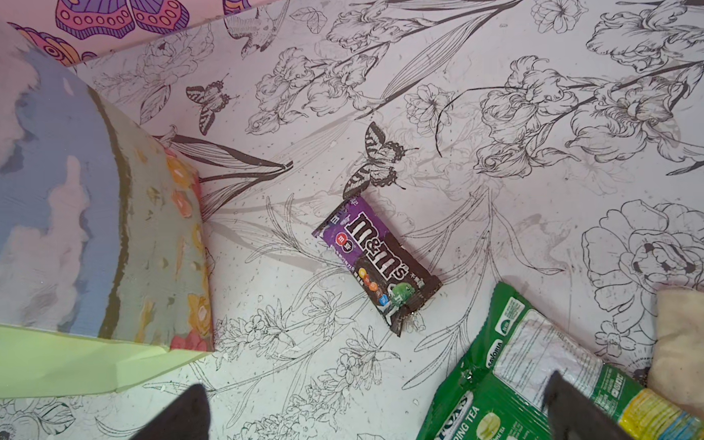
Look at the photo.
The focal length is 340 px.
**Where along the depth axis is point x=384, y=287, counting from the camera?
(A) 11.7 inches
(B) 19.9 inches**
(A)

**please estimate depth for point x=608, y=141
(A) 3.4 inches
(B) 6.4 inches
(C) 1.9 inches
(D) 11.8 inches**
(D)

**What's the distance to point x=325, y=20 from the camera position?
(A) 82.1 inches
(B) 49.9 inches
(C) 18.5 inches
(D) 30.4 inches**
(C)

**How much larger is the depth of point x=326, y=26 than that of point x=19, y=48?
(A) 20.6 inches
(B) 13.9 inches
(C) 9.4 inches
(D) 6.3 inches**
(C)

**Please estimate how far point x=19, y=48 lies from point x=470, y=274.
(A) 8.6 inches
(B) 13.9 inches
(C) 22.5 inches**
(B)

